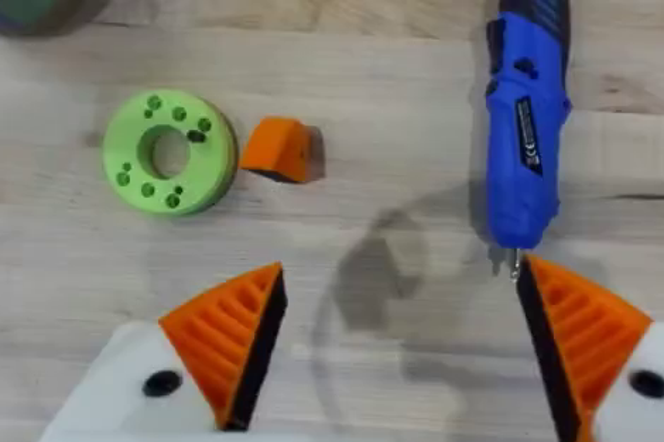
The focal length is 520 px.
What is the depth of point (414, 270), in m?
0.37
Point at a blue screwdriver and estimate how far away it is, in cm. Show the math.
Location: (527, 99)
Endpoints: (489, 139), (558, 139)
Apparent size = 558 - 489 = 69 px
Physical size ≈ 4.4 cm
Depth = focal length * physical size / apparent size = 520 * 4.4 / 69 = 33.2 cm
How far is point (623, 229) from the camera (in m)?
0.37
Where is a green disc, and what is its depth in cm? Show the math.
Location: (160, 112)
Endpoints: (170, 91), (170, 213)
Apparent size = 213 - 91 = 122 px
Physical size ≈ 8.5 cm
Depth = focal length * physical size / apparent size = 520 * 8.5 / 122 = 36.2 cm
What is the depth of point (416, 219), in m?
0.37
